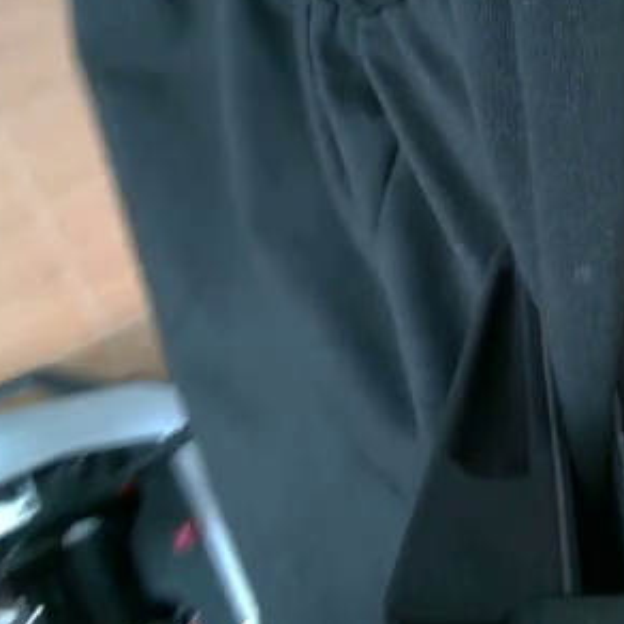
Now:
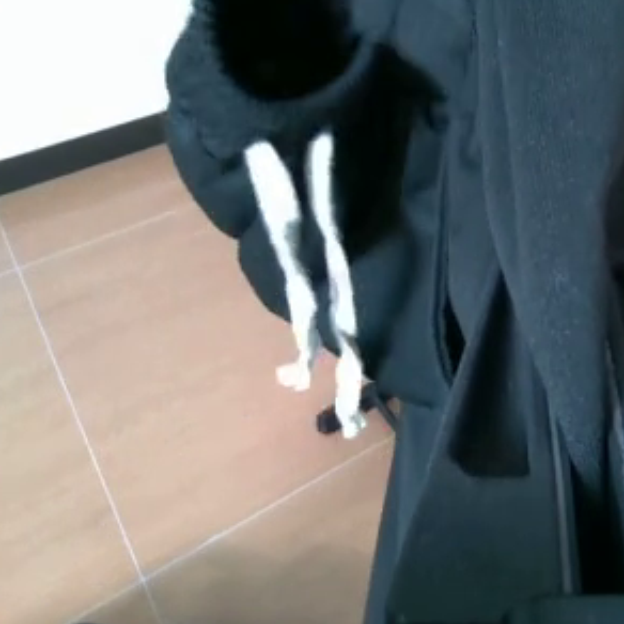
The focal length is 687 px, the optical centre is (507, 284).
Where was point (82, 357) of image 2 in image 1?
[20, 110]
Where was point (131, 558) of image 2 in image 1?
[94, 311]
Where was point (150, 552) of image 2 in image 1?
[110, 307]
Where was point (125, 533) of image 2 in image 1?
[83, 288]
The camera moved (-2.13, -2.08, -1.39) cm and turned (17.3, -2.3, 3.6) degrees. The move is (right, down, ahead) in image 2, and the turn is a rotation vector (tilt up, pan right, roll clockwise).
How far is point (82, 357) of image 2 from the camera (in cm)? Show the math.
In image 1: (20, 110)
Lens distortion: too large to triangulate
Depth by eye: about 135.4 cm
